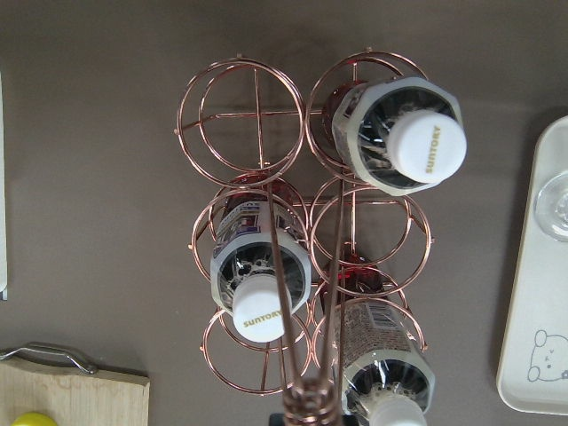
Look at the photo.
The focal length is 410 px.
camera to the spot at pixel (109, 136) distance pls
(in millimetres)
412 millimetres

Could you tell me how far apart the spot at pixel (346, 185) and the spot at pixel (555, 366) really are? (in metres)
0.293 metres

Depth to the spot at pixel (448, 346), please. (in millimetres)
434 millimetres

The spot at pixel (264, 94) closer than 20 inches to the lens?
yes

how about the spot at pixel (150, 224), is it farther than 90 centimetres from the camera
no

